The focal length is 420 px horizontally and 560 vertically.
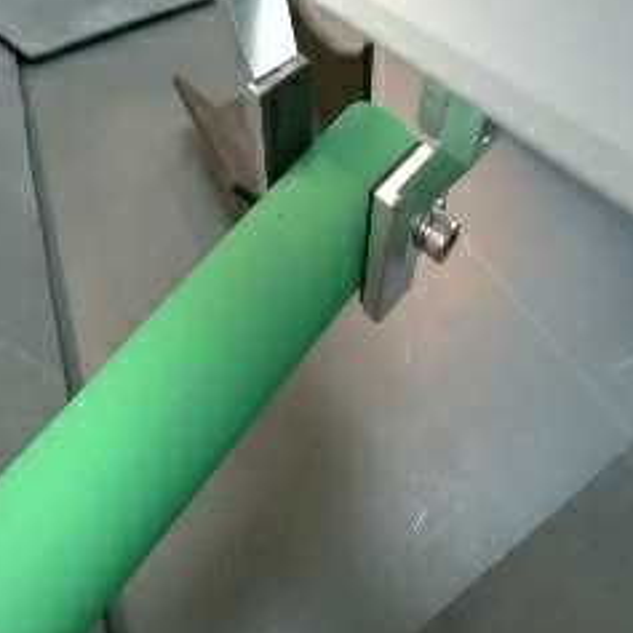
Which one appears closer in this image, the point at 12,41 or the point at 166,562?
the point at 166,562

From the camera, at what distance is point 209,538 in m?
0.197

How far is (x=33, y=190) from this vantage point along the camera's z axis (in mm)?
313

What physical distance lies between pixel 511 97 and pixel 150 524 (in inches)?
4.49

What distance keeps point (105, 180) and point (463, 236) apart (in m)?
0.276

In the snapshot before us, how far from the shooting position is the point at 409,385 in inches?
9.06

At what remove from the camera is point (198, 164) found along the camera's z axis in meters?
0.334

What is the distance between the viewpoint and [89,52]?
0.436 meters

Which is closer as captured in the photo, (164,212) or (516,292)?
(516,292)

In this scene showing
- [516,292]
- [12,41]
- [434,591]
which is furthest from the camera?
[12,41]

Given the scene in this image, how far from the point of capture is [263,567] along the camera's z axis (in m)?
0.189

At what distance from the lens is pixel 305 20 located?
31.5 cm

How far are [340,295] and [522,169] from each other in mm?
238

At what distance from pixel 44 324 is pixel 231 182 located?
12.8 centimetres

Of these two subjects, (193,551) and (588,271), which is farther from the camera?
(588,271)

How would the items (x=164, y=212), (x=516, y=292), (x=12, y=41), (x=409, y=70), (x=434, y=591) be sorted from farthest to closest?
(x=12, y=41) → (x=409, y=70) → (x=164, y=212) → (x=516, y=292) → (x=434, y=591)

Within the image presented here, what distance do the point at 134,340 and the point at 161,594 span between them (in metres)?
0.109

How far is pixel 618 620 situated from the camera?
0.137 m

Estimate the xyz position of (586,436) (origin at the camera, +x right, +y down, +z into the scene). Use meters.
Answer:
(0.137, 0.046, 0.211)

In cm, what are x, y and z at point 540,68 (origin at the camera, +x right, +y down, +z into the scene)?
(3.3, -2.7, 6.1)

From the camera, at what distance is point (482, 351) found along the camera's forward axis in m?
0.239

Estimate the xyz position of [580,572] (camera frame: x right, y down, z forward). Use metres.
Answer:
(0.101, 0.074, 0.158)
